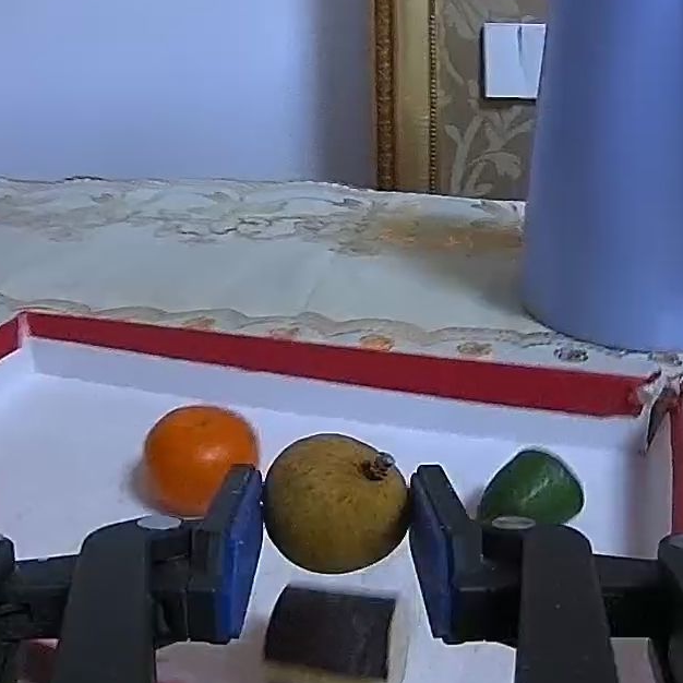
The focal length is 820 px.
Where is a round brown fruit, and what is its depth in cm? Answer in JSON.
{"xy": [336, 502], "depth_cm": 13.3}
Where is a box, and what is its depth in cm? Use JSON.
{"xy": [345, 366], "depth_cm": 35.7}
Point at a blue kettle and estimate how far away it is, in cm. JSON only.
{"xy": [661, 142], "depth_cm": 38.9}
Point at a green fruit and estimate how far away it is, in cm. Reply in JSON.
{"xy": [532, 488], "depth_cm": 26.9}
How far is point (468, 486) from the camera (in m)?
0.31
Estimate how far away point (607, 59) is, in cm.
39.3
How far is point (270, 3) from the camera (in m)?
1.01
